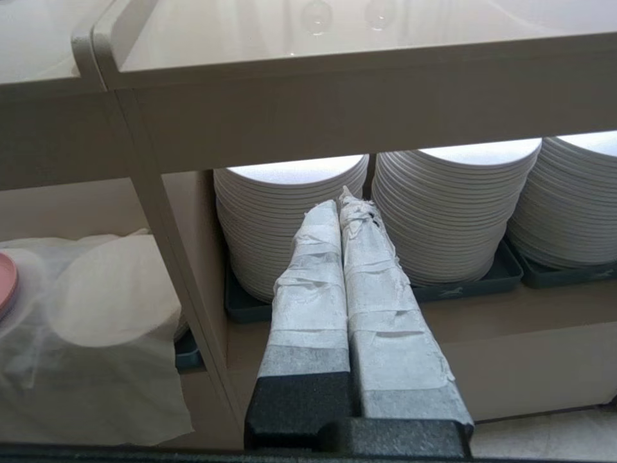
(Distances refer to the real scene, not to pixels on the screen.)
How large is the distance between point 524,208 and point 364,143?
46.9 cm

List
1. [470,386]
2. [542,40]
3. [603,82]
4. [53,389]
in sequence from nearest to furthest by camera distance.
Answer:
[542,40] < [603,82] < [53,389] < [470,386]

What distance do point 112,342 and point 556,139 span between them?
74.9 cm

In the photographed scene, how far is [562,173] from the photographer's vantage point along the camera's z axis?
664mm

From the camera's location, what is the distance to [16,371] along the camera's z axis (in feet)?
2.10

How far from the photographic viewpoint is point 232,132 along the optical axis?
0.38m

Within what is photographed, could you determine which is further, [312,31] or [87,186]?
[87,186]

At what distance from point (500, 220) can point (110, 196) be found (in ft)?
2.40

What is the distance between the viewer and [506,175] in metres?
0.60

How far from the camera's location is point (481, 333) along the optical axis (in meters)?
0.70

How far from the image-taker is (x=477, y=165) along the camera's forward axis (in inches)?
22.54

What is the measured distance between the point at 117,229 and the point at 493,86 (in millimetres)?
777

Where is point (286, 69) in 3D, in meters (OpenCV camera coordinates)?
(-0.018, -0.133, 0.341)

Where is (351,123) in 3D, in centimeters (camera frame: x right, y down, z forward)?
(3.9, -10.0, 38.2)

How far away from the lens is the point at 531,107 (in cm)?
39.4

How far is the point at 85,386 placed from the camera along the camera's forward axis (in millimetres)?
647

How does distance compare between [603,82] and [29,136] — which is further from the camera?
[603,82]

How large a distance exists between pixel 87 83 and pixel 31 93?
4.5 centimetres

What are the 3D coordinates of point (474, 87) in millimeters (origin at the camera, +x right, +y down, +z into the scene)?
(148, -128, 369)

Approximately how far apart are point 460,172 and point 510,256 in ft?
0.90

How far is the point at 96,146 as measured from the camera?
0.37 meters

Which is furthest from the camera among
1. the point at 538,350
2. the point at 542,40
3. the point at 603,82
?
the point at 538,350
